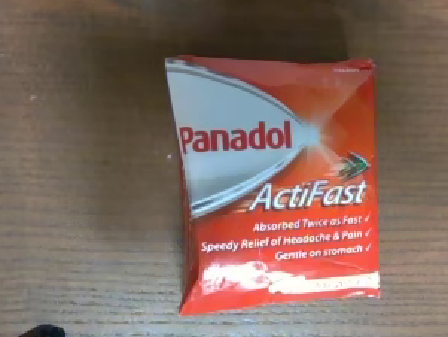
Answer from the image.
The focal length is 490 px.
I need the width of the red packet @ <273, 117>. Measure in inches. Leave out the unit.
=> 2.5
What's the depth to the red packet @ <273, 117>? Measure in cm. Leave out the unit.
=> 15.5
